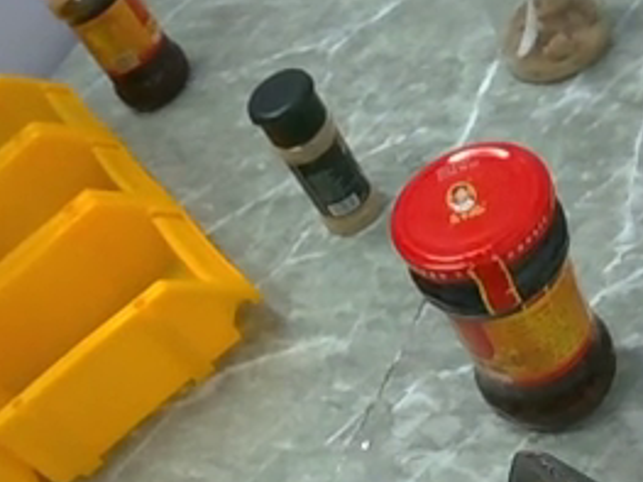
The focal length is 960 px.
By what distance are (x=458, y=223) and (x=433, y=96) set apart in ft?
0.945

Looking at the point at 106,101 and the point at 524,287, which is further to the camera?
the point at 106,101

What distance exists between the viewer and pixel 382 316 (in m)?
0.552

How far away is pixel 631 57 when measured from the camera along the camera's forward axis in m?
0.598

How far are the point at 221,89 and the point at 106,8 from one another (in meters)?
0.107

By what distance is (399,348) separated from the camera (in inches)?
20.93

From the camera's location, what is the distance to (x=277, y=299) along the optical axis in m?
0.598

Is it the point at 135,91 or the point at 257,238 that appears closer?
the point at 257,238

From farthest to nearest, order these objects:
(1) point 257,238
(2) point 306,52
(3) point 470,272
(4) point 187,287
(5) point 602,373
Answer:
(2) point 306,52, (1) point 257,238, (4) point 187,287, (5) point 602,373, (3) point 470,272

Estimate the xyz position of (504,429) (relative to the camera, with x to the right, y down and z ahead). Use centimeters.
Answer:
(9.0, 9.3, 47.1)

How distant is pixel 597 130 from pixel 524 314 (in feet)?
0.702

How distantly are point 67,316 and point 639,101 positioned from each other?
0.379 m

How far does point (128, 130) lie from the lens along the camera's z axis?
803 mm

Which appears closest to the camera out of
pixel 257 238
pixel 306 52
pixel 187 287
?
pixel 187 287

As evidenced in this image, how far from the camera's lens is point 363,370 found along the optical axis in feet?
1.748

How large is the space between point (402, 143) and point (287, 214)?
88 mm

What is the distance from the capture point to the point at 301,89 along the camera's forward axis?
1.781 feet

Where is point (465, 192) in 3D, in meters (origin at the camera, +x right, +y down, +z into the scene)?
(0.057, -0.019, 0.392)

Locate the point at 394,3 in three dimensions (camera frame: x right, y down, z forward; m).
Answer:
(0.053, -0.175, 0.745)

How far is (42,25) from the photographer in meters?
0.974

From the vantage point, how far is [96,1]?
73.1cm

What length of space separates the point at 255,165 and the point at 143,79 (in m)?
0.150

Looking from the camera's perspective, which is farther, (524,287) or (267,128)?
(267,128)
